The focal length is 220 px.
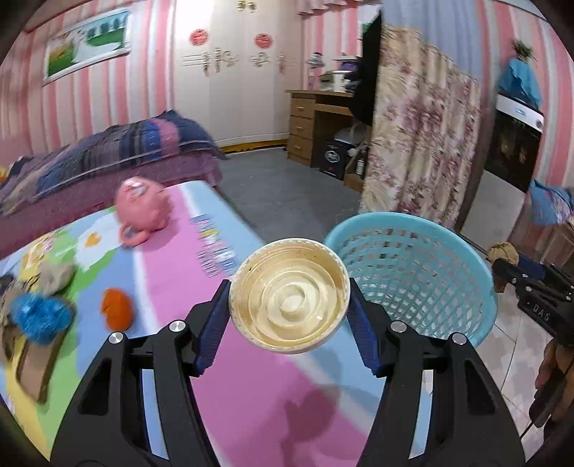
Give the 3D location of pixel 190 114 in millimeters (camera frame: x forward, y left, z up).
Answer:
(1928, 998, 1190)

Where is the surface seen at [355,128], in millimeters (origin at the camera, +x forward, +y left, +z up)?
(1626, -560, 817)

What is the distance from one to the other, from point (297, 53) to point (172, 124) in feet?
6.926

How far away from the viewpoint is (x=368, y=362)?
0.217 ft

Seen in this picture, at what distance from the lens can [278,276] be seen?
0.116m

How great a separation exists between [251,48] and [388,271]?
2.615 meters

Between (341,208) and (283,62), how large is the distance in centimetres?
204.0

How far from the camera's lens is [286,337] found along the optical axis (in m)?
0.097

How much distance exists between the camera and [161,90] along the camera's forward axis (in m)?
2.021

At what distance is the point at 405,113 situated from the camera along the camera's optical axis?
53.5cm

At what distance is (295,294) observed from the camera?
108 mm

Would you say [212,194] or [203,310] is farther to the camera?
[212,194]

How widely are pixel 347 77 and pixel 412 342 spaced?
178.2 centimetres

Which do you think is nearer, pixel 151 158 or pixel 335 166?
pixel 151 158

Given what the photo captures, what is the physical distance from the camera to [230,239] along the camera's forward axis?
283 mm

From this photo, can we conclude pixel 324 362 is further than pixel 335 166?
No

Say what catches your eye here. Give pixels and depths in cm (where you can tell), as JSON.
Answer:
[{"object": "colourful cartoon cloth", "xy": [258, 395], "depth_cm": 13.0}, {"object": "blue crumpled wad", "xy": [38, 316]}, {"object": "dirty cream plastic bowl", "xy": [290, 295], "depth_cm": 10.9}, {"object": "orange scrap", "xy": [117, 313], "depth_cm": 15.1}, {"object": "light blue basket", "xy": [413, 273], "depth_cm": 35.0}, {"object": "pink piggy toy", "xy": [142, 212], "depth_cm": 25.6}]

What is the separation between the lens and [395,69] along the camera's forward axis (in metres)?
0.489
